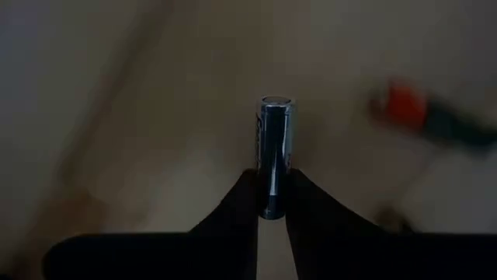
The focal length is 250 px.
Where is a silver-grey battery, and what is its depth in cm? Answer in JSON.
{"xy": [276, 106], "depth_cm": 8.2}
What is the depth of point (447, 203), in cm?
12.2
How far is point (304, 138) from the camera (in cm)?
11.0
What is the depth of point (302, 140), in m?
0.11
